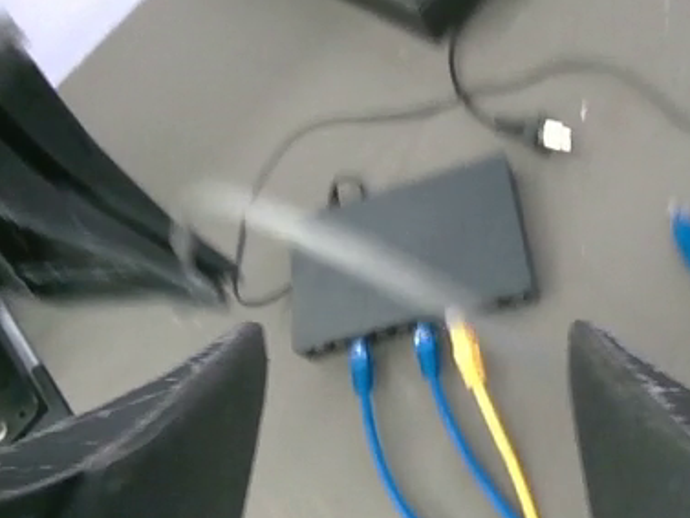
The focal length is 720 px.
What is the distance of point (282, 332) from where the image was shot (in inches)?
19.95

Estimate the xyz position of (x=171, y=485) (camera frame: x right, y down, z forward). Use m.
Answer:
(-0.022, 0.029, 0.096)

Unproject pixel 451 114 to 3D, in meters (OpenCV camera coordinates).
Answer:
(0.078, -0.107, 0.523)

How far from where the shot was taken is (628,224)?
421 millimetres

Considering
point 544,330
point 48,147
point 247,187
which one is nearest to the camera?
point 48,147

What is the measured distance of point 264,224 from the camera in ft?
1.83

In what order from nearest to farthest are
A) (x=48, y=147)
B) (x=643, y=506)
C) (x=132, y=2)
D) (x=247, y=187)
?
(x=643, y=506), (x=48, y=147), (x=247, y=187), (x=132, y=2)

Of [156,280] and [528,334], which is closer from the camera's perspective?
[156,280]

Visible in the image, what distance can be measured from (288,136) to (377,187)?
10.7 cm

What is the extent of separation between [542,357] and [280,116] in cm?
31.2

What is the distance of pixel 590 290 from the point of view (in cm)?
41.5

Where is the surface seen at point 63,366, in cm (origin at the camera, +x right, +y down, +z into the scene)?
(-21.8, 8.4, 59.1)

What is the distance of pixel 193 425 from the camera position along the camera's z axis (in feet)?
0.34

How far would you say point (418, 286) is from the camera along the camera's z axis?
0.44 m

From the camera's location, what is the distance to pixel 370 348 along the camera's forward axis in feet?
1.53

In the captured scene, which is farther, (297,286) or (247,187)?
(247,187)

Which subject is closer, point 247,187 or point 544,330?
point 544,330

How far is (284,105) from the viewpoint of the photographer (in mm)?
609

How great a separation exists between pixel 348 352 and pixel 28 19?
0.58 meters

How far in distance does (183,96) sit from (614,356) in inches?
24.22

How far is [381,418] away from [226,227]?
21.4cm

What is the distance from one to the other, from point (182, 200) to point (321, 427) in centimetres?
24.8

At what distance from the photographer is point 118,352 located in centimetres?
57.0
